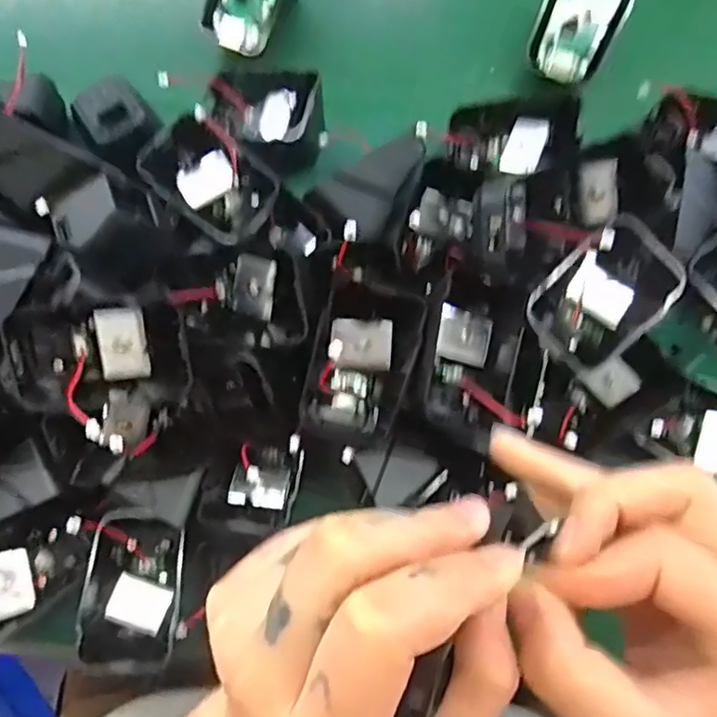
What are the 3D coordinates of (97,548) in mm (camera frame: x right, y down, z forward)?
(-127, 92, 299)

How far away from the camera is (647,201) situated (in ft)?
0.921

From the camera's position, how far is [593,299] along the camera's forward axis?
289 mm

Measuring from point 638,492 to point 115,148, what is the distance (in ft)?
0.967

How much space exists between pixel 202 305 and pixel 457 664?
0.620ft

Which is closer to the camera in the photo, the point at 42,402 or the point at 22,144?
the point at 42,402

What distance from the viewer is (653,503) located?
18.1 centimetres

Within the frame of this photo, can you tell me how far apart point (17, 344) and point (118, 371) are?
4.0 centimetres

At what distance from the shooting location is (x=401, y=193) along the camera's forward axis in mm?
314

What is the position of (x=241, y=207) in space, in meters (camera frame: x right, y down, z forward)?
(-0.062, -0.079, 0.324)

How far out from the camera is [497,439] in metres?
0.207

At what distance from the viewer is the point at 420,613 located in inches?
5.46

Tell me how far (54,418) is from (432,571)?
18.9 cm

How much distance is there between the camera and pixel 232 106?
0.347 m

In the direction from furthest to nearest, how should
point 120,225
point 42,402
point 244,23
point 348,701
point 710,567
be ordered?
point 244,23, point 120,225, point 42,402, point 710,567, point 348,701

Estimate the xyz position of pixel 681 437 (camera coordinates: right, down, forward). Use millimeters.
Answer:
(163, 40, 313)

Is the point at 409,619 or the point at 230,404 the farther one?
the point at 230,404

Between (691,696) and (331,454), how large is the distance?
16.1 centimetres

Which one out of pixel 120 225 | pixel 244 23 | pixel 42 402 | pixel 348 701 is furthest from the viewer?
pixel 244 23

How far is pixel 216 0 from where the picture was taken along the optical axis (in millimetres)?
362

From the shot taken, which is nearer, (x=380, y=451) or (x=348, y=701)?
(x=348, y=701)

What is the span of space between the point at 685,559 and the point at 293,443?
0.534 feet

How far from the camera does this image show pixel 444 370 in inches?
10.97
